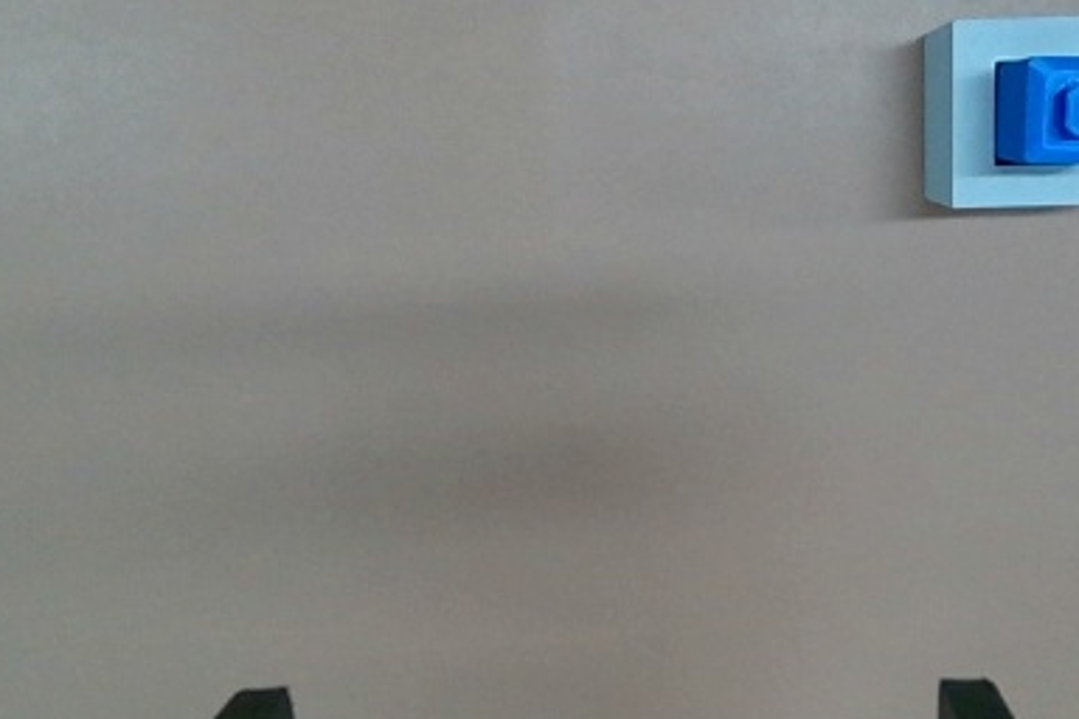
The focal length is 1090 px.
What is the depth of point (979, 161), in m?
0.523
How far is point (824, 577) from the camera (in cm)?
64.3
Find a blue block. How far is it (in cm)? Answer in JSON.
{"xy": [973, 51], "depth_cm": 51.6}
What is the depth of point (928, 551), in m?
0.638
